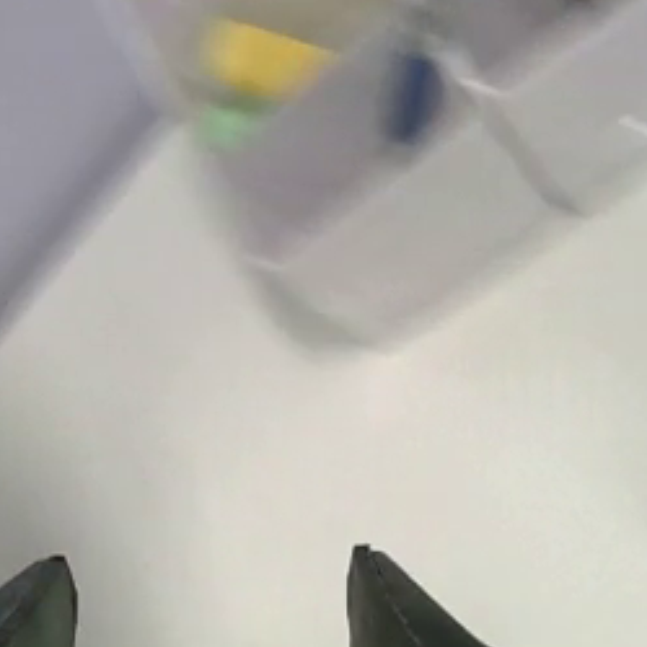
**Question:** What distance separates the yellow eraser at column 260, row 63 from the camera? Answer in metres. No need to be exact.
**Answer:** 0.37 metres

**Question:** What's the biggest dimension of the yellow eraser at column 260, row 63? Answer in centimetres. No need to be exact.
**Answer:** 4 centimetres

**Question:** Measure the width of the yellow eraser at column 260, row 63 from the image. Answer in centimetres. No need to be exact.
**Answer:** 2 centimetres

